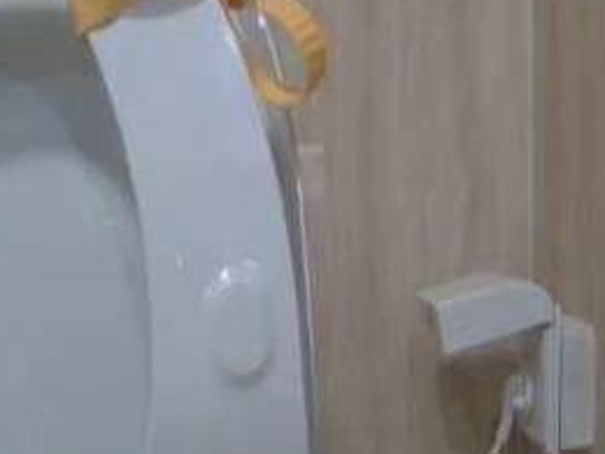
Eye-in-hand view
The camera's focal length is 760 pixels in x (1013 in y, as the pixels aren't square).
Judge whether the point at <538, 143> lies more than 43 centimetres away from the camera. Yes
